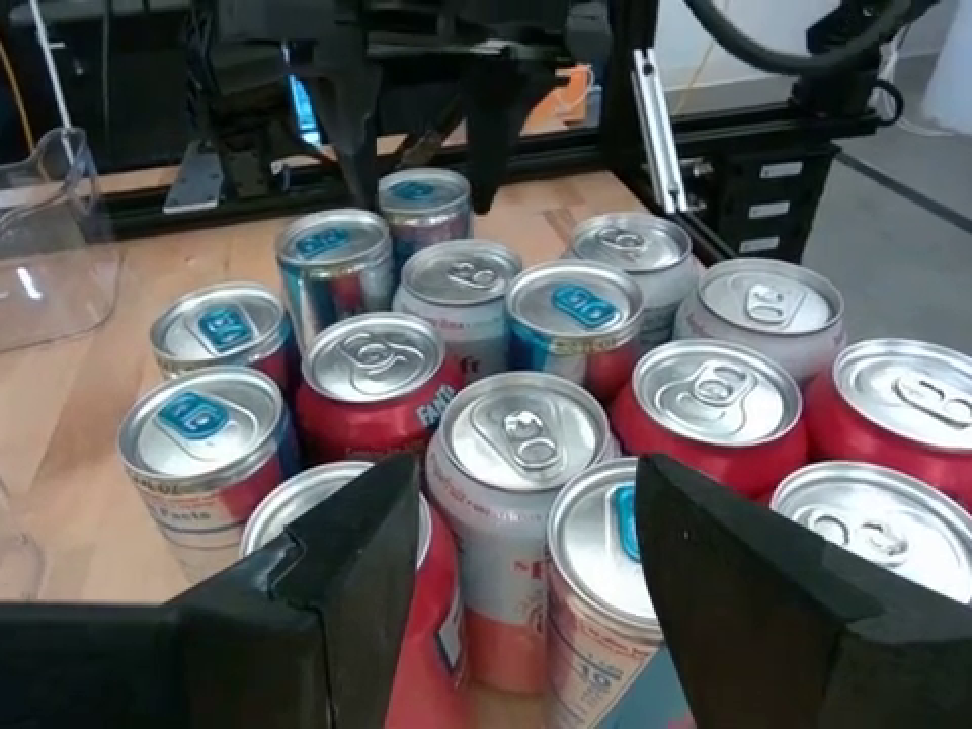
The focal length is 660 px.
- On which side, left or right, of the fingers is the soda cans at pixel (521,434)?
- right
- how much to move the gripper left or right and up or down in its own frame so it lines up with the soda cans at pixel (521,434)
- 1.3 centimeters right, 3.4 centimeters down
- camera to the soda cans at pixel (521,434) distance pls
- approx. 20.8 centimeters
